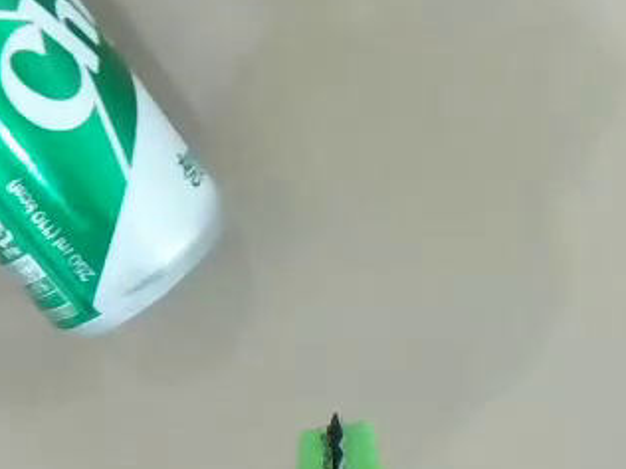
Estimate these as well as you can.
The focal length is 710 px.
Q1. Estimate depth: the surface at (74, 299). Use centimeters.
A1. about 15.6 cm

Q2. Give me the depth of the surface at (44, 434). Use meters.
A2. about 0.222 m

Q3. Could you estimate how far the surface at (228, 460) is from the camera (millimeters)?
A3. about 231 mm

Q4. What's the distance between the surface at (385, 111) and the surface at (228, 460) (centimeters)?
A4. about 12.6 cm

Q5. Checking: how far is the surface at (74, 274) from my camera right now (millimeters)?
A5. about 152 mm

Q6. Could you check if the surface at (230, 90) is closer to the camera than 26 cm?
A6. yep

